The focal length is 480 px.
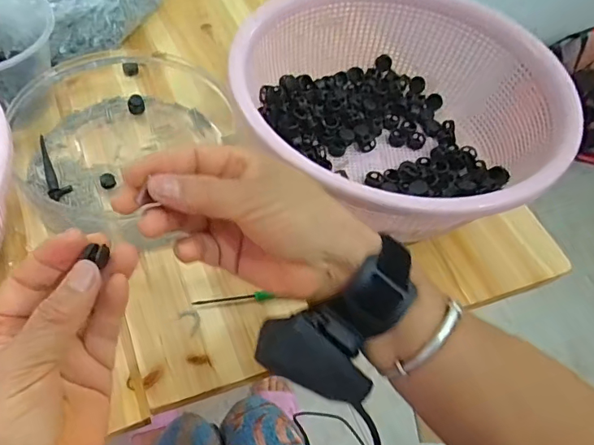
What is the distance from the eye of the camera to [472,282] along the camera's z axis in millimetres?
430

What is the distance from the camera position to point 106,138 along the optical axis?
0.468 metres

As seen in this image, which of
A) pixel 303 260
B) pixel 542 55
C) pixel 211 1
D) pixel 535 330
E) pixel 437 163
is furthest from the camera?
pixel 535 330

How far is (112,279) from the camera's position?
0.793ft

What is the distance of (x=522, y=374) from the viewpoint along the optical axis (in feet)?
0.894

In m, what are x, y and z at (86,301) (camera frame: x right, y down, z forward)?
(-0.103, 0.039, 0.225)

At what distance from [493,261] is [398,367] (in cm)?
21.4

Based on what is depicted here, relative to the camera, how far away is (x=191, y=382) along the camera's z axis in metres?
0.340

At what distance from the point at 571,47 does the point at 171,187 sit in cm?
162.0

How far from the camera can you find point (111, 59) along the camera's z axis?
21.29 inches

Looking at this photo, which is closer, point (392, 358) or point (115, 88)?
point (392, 358)

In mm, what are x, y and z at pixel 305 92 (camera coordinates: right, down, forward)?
(7, -130, 504)

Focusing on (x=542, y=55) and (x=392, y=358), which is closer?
(x=392, y=358)

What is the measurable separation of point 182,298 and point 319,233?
0.170m

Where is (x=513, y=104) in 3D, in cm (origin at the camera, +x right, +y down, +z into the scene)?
(19.3, -10.5, 46.9)

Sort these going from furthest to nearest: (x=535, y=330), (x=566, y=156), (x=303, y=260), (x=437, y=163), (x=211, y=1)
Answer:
(x=535, y=330) → (x=211, y=1) → (x=437, y=163) → (x=566, y=156) → (x=303, y=260)

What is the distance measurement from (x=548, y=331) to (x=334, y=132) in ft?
3.597

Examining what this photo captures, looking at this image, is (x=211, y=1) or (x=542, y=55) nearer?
(x=542, y=55)

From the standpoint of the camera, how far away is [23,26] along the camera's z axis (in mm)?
497

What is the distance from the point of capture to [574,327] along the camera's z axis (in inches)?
54.68

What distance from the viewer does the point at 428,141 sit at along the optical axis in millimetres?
516

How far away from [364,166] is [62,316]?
336mm

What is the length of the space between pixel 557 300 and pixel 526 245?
1.063 m
